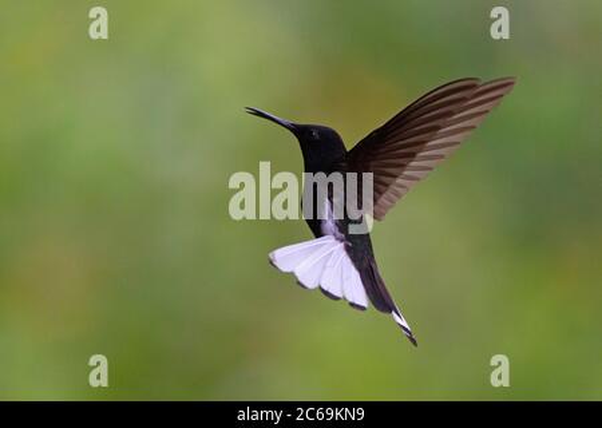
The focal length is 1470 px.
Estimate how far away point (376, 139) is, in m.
0.602
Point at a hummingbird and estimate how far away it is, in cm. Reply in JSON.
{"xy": [391, 182], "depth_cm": 63.5}
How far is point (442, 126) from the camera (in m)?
0.571
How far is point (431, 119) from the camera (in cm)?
56.7
